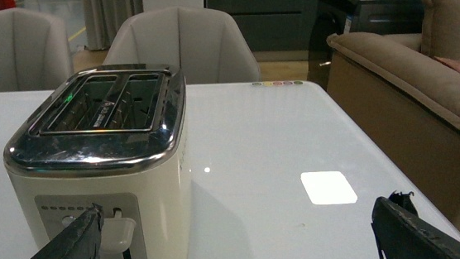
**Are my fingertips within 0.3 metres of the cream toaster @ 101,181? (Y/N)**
Y

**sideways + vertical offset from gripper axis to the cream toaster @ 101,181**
0.083 metres left, 0.089 metres down

